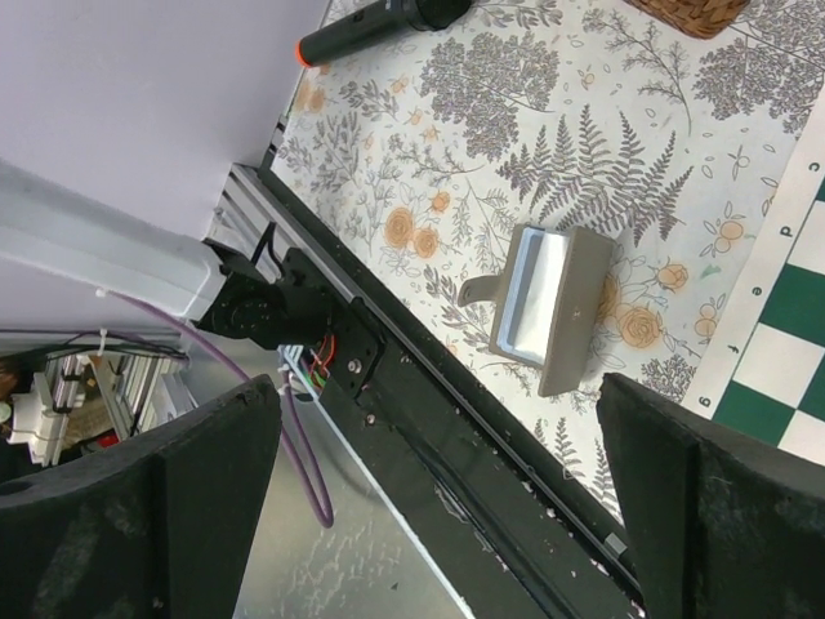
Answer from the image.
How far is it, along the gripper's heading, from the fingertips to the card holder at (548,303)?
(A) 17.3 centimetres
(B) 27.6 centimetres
A
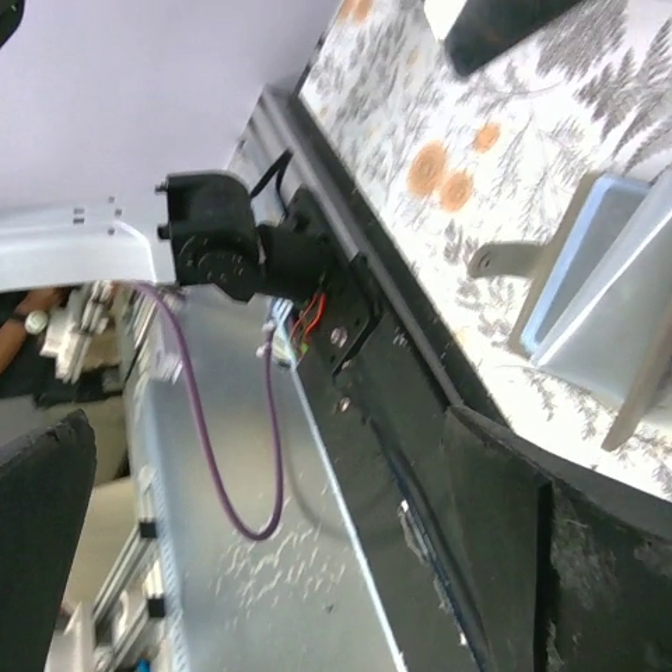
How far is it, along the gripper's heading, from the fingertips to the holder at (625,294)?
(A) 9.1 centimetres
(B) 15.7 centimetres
A
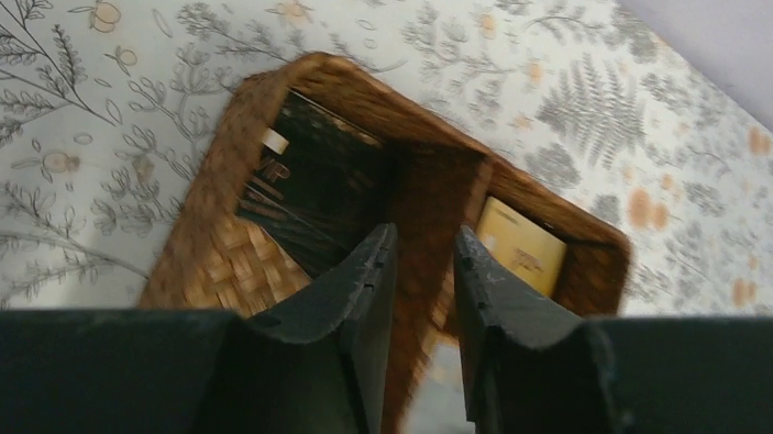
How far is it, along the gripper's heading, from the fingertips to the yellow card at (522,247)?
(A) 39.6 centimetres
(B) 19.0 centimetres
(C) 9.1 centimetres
C
